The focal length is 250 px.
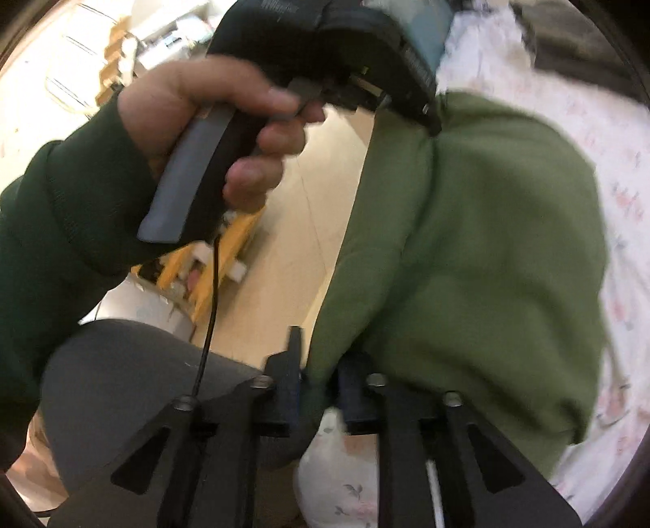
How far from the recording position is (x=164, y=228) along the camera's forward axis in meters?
0.09

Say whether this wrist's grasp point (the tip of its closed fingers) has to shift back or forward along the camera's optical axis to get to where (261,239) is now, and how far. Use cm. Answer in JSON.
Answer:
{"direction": "forward", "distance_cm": 130.9}

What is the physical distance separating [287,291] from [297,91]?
3.267 ft

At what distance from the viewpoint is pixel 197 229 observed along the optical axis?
0.10 meters

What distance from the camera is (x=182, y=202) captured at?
0.09m

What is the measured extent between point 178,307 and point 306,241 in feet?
2.83

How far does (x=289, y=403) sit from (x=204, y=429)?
2.8 cm

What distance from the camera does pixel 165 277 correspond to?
1325 millimetres

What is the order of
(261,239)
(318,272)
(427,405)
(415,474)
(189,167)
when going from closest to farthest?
(415,474), (427,405), (189,167), (318,272), (261,239)

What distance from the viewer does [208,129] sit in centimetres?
9.0

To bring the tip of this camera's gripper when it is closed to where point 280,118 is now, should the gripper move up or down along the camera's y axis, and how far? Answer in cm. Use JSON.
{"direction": "up", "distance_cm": 10.7}

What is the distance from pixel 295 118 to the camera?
0.11 metres

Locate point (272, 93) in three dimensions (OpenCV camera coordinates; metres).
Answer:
(-0.019, -0.077, 0.088)

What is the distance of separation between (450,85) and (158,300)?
1.57 meters

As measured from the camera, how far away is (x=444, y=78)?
0.30 meters

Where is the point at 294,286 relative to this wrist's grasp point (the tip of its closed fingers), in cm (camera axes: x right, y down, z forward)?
(-9.0, 3.2, 92.7)

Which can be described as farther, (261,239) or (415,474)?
(261,239)

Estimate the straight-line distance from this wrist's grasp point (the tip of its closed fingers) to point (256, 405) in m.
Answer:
0.06

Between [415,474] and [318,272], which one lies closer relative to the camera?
[415,474]

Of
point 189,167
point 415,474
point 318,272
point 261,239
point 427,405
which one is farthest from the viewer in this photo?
point 261,239

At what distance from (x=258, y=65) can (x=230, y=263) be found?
1.32 m

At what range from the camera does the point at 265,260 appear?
1.30 m

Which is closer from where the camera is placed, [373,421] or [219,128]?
[373,421]

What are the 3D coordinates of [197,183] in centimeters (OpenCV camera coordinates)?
(-5.0, -3.7, 9.4)

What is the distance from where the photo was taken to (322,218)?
3.796ft

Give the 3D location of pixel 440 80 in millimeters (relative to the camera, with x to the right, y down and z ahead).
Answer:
(221, -334, 303)

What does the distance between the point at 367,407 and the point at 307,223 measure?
3.877 ft
